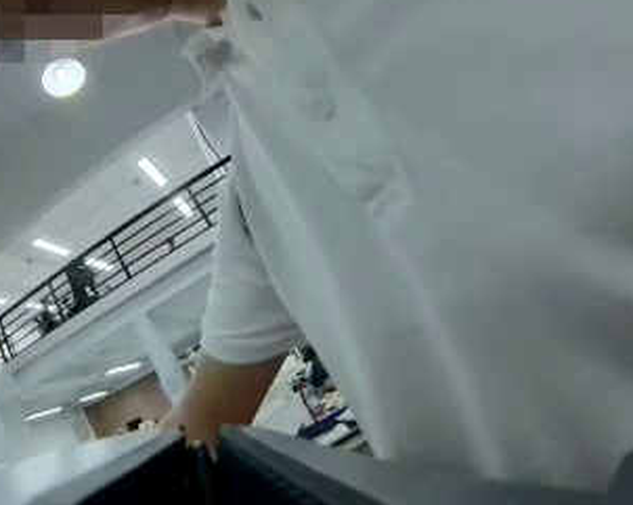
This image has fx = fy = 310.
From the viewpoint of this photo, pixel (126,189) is 18 feet away.
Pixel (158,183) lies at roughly 20 feet from the camera.
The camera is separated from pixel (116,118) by 13 feet.
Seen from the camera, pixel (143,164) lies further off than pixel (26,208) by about 5 feet.
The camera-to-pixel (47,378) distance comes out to 11 feet.
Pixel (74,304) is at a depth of 12 feet.
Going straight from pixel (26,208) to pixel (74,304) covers 7 feet.
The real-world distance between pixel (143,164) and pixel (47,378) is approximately 14 feet.
